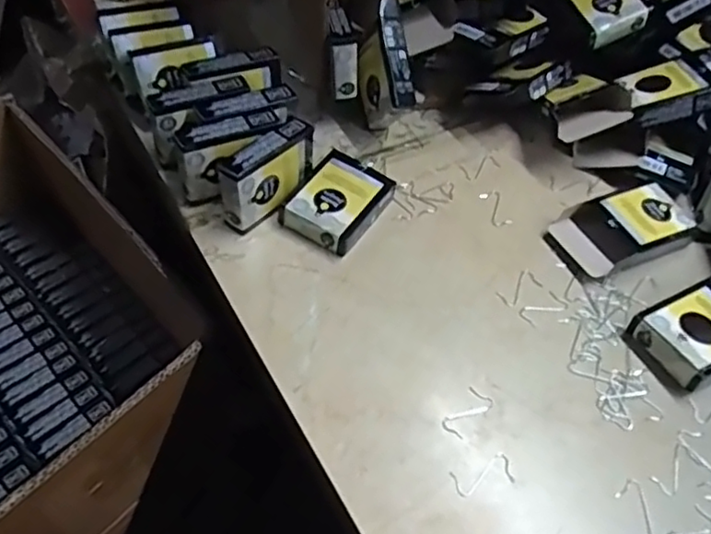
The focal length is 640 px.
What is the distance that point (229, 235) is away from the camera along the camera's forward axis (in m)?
0.46

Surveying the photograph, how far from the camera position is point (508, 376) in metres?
0.40

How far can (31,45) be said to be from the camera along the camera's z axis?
856 millimetres

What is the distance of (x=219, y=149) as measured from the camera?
43.9cm

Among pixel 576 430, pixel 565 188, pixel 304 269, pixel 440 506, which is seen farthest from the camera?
pixel 565 188

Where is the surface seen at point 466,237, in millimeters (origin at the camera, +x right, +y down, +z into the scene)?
(81, -22, 471)

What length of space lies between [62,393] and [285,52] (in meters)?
0.35

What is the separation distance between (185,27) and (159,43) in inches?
0.99

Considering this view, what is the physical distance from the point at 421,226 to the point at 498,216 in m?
0.06

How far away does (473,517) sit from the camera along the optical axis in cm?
34.5

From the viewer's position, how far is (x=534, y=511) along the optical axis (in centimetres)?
35.0

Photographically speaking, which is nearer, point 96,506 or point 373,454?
point 373,454

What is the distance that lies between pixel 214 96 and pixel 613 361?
0.33 metres

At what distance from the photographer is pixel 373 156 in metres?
0.52

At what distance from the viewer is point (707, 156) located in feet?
1.67

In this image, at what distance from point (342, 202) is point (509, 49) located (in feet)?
0.63

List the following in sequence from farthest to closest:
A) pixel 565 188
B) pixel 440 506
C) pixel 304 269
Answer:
pixel 565 188, pixel 304 269, pixel 440 506

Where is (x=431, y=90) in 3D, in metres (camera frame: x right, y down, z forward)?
(0.066, -0.153, 0.556)

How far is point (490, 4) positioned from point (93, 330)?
1.465 feet

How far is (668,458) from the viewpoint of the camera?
378 millimetres

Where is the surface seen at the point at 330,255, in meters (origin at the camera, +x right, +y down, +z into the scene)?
(-0.018, -0.008, 0.450)

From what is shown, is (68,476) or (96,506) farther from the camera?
(96,506)

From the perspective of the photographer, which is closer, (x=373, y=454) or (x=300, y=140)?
(x=373, y=454)
